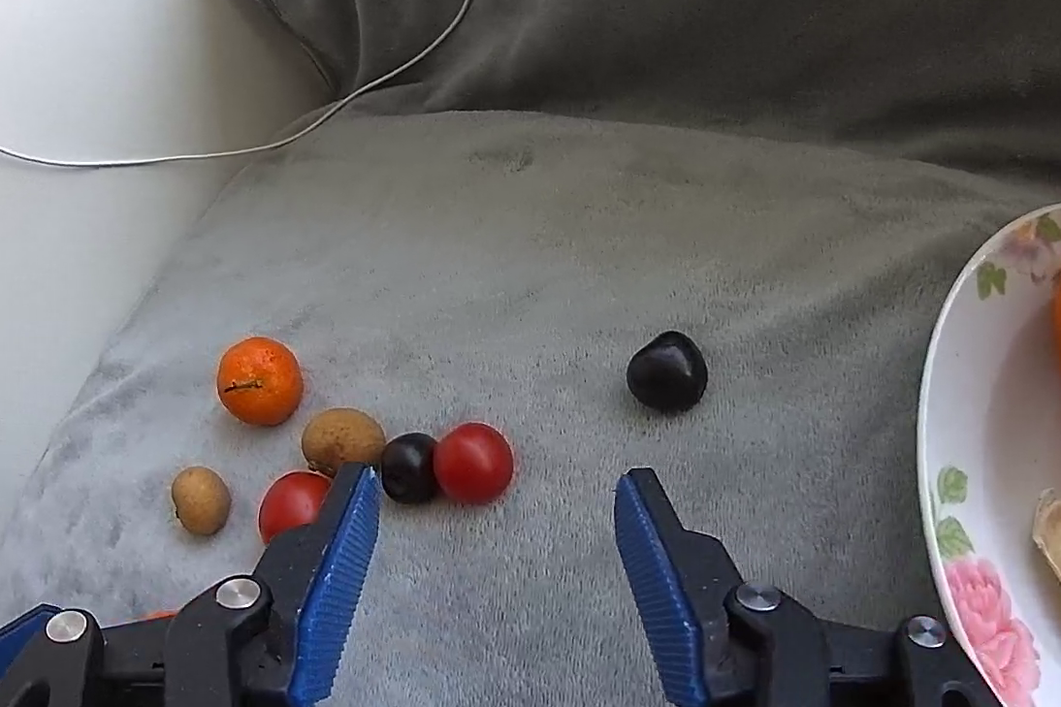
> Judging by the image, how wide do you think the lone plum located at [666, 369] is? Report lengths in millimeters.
Somewhere near 24 mm.
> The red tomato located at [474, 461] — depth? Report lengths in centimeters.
I'd say 17.9 cm.
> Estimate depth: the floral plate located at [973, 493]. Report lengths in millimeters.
110 mm, roughly.
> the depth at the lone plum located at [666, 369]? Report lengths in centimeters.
The lone plum located at [666, 369] sits about 17.4 cm away.
